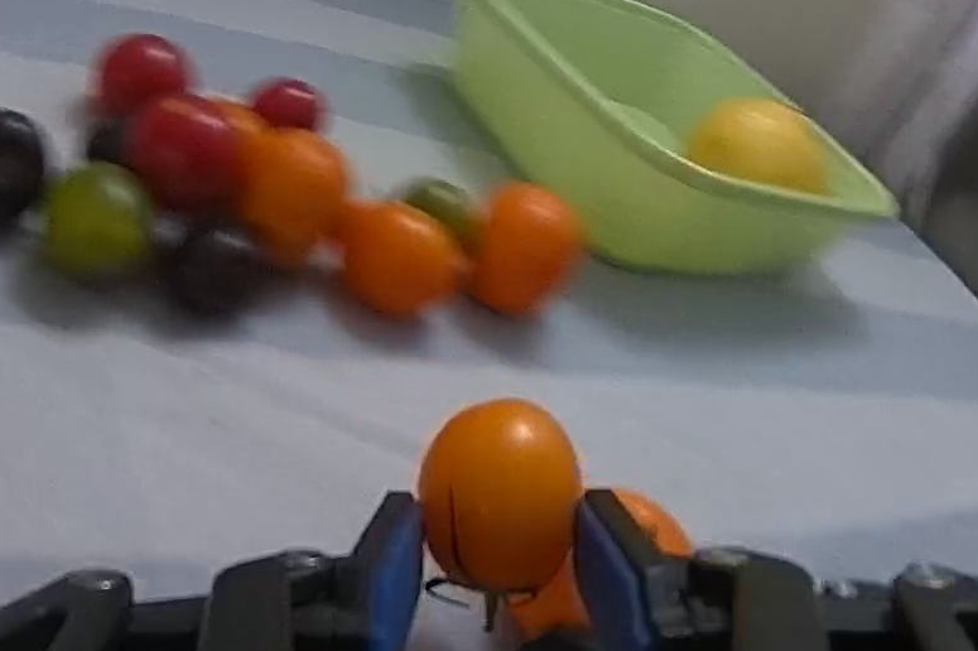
width (the small orange tomato located at [528, 251]) = 30 mm
